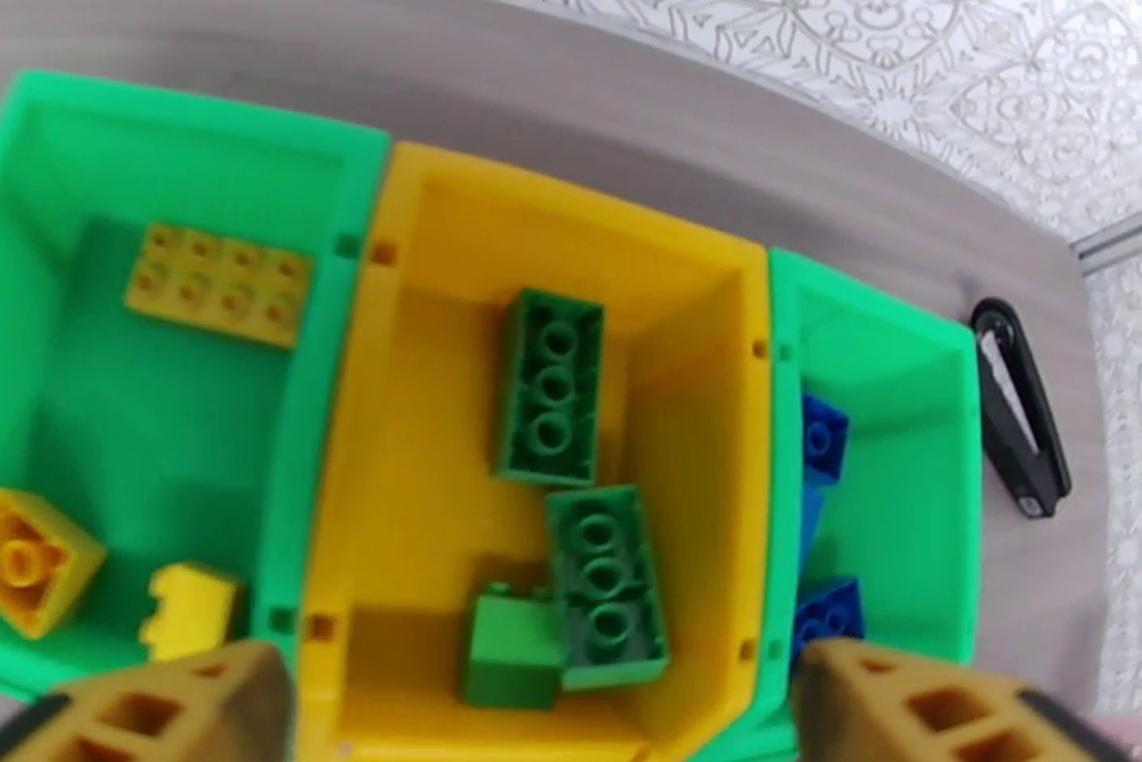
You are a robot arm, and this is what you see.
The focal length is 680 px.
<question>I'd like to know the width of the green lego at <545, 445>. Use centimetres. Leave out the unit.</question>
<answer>3.3</answer>
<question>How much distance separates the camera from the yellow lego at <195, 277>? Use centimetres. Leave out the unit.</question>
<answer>20.4</answer>
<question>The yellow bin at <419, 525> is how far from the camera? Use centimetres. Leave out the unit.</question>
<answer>22.0</answer>
